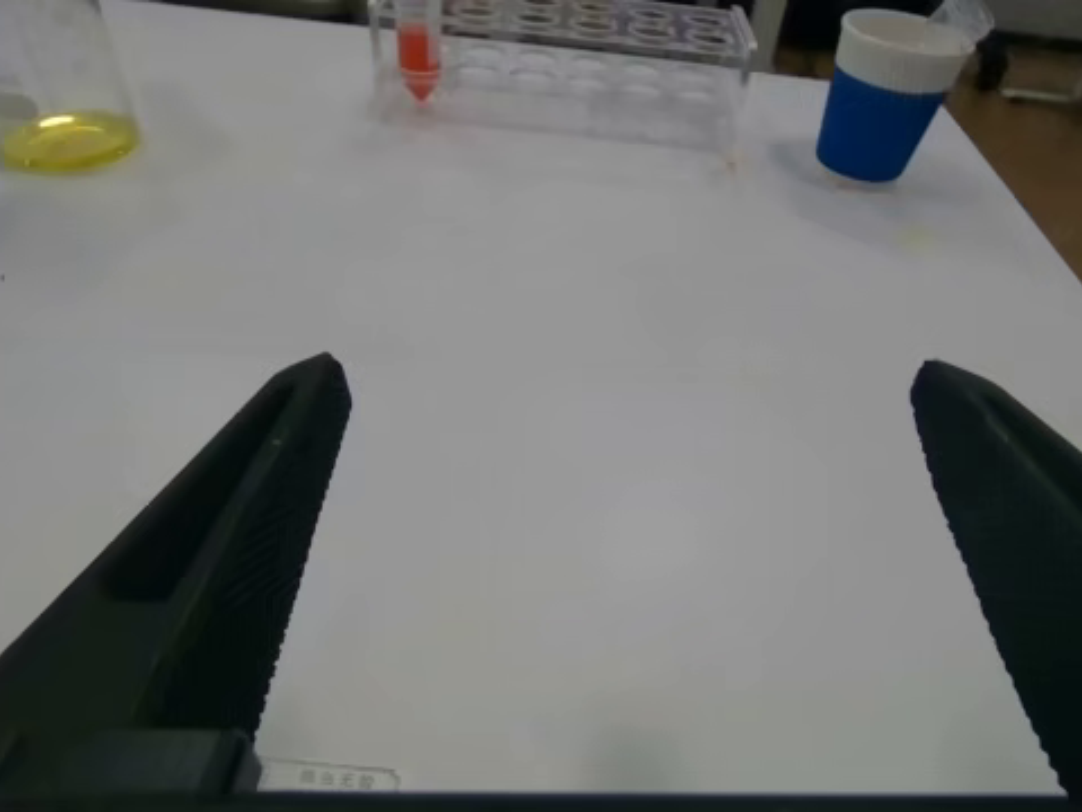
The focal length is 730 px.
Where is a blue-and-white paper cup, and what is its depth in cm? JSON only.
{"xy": [905, 55], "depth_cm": 41.2}
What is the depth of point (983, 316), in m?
0.390
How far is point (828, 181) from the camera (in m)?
0.484
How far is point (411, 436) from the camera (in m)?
0.294
